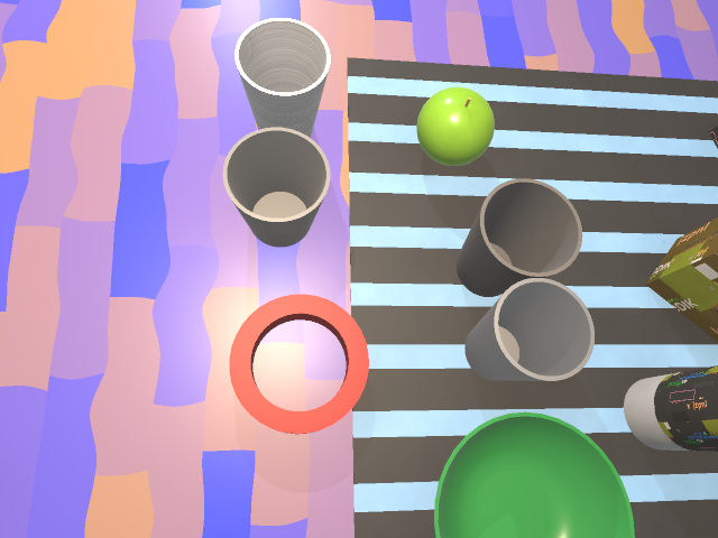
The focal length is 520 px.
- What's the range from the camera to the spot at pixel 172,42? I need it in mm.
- ~512 mm
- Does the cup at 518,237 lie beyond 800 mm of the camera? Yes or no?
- no
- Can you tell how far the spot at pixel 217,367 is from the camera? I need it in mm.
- ~420 mm
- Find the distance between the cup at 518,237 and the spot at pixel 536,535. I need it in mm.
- ~239 mm
